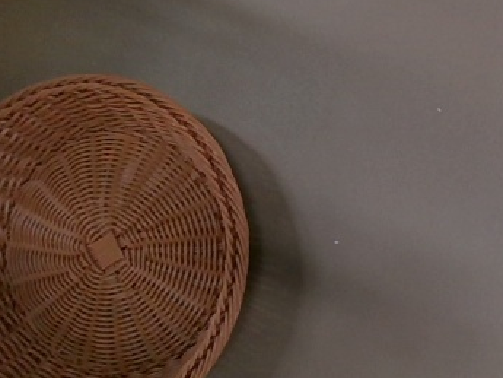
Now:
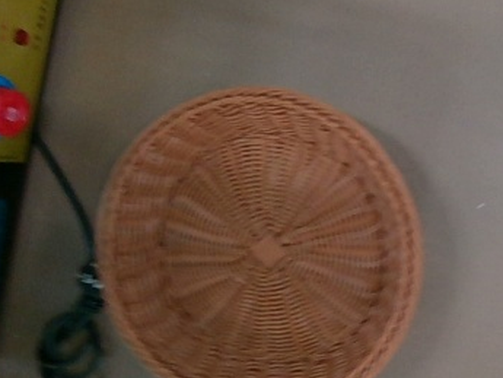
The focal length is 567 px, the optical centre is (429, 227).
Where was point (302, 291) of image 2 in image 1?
[134, 300]
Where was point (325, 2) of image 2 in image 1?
[219, 9]
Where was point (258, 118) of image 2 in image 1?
[119, 111]
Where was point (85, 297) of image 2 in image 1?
out of view
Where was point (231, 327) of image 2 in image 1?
[55, 326]
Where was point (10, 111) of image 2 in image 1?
out of view
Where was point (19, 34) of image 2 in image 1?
out of view
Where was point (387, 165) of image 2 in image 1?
[225, 176]
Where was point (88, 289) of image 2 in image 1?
out of view
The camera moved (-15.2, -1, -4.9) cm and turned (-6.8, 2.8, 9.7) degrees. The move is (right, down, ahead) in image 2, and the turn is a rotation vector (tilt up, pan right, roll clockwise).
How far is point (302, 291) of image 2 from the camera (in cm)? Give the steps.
Same point in image 1: (134, 300)
Lens distortion: small
With the camera's turn undone = (134, 300) rotated by (6.8, -2.8, -9.7) degrees = (113, 285)
Disparity in x = 113 - 302 = -189 px
Pixels from centre = 113 - 429 = -316 px
Depth = (focal length * move right - pixels from centre * move ahead) / disparity = (567 * (-15.2) - (-316) * (-4.9)) / (-189) = (-8618.4 - 1548.4) / (-189) = -10166.8 / (-189) = 53.8 cm
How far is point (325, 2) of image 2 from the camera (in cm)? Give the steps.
Same point in image 1: (219, 9)
Lens distortion: small
With the camera's turn undone = (219, 9) rotated by (6.8, -2.8, -9.7) degrees = (133, -33)
Disparity in x = 133 - 325 = -192 px
Pixels from centre = 133 - 429 = -296 px
Depth = (focal length * move right - pixels from centre * move ahead) / disparity = (567 * (-15.2) - (-296) * (-4.9)) / (-192) = (-8618.4 - 1450.4) / (-192) = -10068.8 / (-192) = 52.4 cm
